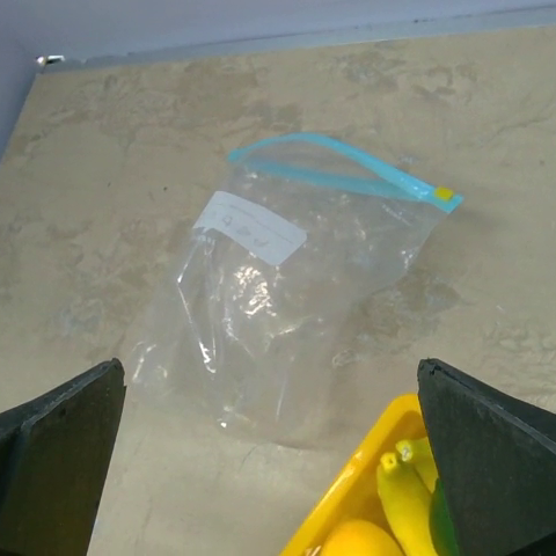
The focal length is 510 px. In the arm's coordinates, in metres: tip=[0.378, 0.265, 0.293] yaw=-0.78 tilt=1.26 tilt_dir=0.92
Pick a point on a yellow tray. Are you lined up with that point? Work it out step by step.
Yellow tray: at (351, 500)
Where the gripper would land if lowered straight down: (390, 441)
Gap right in the picture ≈ -0.038 m
Gap up in the picture ≈ -0.032 m
Picture right, in the arm's axes = (cos(yaw), sin(yaw)) = (cos(-0.78), sin(-0.78)) = (0.711, -0.703)
Picture up, in the arm's axes = (-sin(yaw), cos(yaw)) = (0.703, 0.711)
Move = gap right × picture right + gap up × picture up = -0.038 × (0.711, -0.703) + (-0.032) × (0.703, 0.711) = (-0.050, 0.004) m
New position = tip + move = (0.378, 0.265) + (-0.050, 0.004) = (0.328, 0.269) m
Distance to move = √((-0.050)² + 0.004²) = 0.050 m
Lined up (within 0.02 m)? 0.050 ≥ 0.02, so no
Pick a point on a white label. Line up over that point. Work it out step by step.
White label: at (269, 236)
Where the gripper would land if lowered straight down: (390, 441)
Gap right in the picture ≈ -0.065 m
Gap up in the picture ≈ 0.138 m
Picture right, in the arm's axes = (cos(yaw), sin(yaw)) = (cos(-0.78), sin(-0.78)) = (0.711, -0.703)
Picture up, in the arm's axes = (-sin(yaw), cos(yaw)) = (0.703, 0.711)
Move = gap right × picture right + gap up × picture up = -0.065 × (0.711, -0.703) + 0.138 × (0.703, 0.711) = (0.051, 0.144) m
New position = tip + move = (0.378, 0.265) + (0.051, 0.144) = (0.429, 0.409) m
Distance to move = √(0.051² + 0.144²) = 0.153 m
Lined up before the move (within 0.02 m)? 0.153 ≥ 0.02, so no
